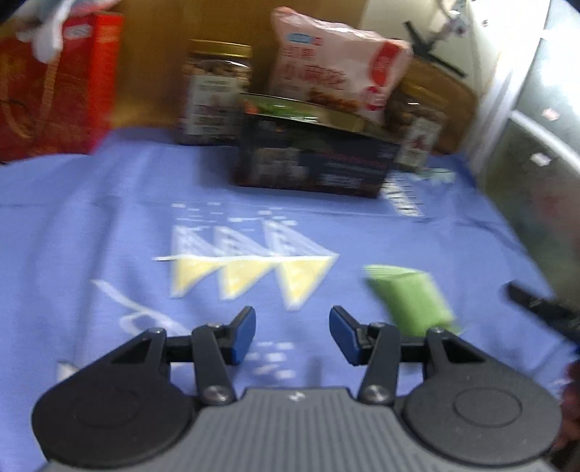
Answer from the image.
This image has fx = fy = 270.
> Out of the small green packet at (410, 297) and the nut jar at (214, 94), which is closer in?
small green packet
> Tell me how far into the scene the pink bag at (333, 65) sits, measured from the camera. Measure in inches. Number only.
13
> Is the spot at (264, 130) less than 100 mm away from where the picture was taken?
No
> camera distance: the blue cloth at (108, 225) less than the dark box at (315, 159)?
Yes
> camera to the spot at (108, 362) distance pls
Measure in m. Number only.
0.06
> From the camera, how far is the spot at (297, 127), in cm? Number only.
26
